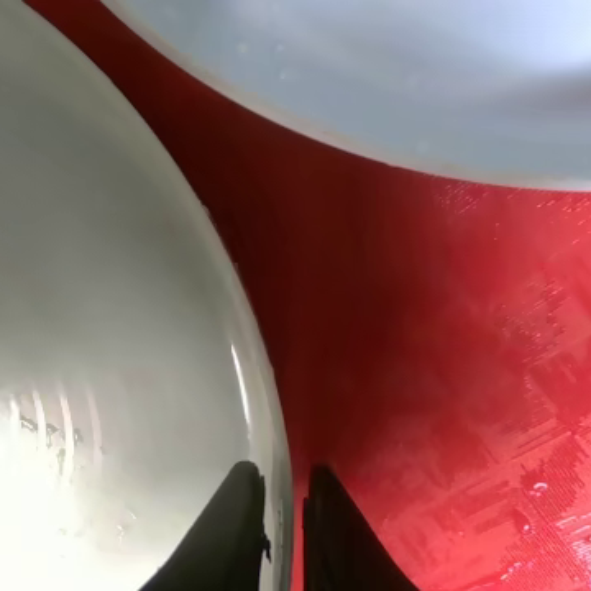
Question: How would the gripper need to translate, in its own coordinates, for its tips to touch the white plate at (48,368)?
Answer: To touch the white plate at (48,368), the robot must shift its gripper 4.9 centimetres left, 1.0 centimetres up and 2.4 centimetres forward.

